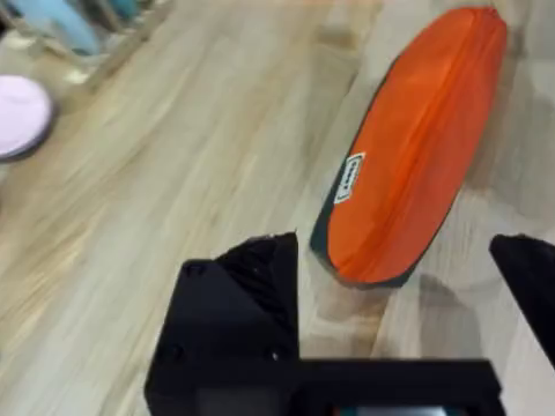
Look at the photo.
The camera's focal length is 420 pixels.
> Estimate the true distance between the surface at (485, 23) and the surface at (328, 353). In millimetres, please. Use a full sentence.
As the crow flies, the surface at (485, 23) to the surface at (328, 353) is 254 mm.
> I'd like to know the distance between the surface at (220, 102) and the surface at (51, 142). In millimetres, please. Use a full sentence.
The surface at (51, 142) lies at a distance from the surface at (220, 102) of about 144 mm.
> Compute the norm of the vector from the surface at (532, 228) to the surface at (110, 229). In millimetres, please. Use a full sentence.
Between the surface at (532, 228) and the surface at (110, 229), the distance is 330 mm.
